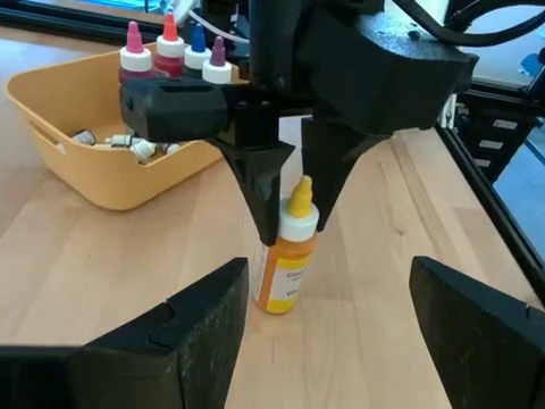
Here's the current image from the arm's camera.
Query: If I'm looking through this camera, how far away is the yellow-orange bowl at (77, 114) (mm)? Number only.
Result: 375
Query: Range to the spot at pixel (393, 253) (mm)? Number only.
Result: 343
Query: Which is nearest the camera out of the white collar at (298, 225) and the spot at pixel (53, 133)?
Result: white collar at (298, 225)
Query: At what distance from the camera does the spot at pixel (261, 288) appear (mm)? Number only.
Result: 265
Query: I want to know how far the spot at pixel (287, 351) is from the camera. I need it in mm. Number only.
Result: 252
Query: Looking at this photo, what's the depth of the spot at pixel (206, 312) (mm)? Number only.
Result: 71
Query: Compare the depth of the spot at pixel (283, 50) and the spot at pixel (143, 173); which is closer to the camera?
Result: spot at pixel (283, 50)
